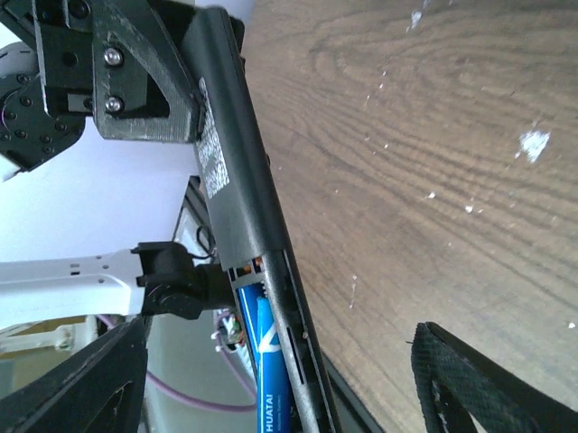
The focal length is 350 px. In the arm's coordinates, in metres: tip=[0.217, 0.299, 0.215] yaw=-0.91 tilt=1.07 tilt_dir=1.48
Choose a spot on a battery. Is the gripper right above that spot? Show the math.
Battery: at (273, 379)
Where the gripper would land: (558, 314)
Offset right in the picture ≈ -0.015 m
Offset up in the picture ≈ -0.013 m
Picture right, in the arm's axes = (cos(yaw), sin(yaw)) = (cos(-0.91), sin(-0.91)) = (0.614, -0.790)
Picture up, in the arm's axes = (-sin(yaw), cos(yaw)) = (0.790, 0.614)
Move = offset right · picture right + offset up · picture up = -0.015 · (0.614, -0.790) + (-0.013) · (0.790, 0.614) = (-0.019, 0.004) m
Goal = tip + move = (0.217, 0.299) + (-0.019, 0.004) = (0.198, 0.303) m
Distance to move = √((-0.019)² + 0.004²) = 0.019 m
Lined up (within 0.02 m)? 0.019 < 0.02, so yes
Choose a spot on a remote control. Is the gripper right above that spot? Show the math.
Remote control: at (230, 153)
Where the gripper would land: (558, 314)
Offset right in the picture ≈ -0.021 m
Offset up in the picture ≈ 0.058 m
Picture right, in the arm's axes = (cos(yaw), sin(yaw)) = (cos(-0.91), sin(-0.91)) = (0.614, -0.790)
Picture up, in the arm's axes = (-sin(yaw), cos(yaw)) = (0.790, 0.614)
Move = offset right · picture right + offset up · picture up = -0.021 · (0.614, -0.790) + 0.058 · (0.790, 0.614) = (0.033, 0.052) m
Goal = tip + move = (0.217, 0.299) + (0.033, 0.052) = (0.250, 0.351) m
Distance to move = √(0.033² + 0.052²) = 0.062 m
Lined up (within 0.02 m)? 0.062 ≥ 0.02, so no
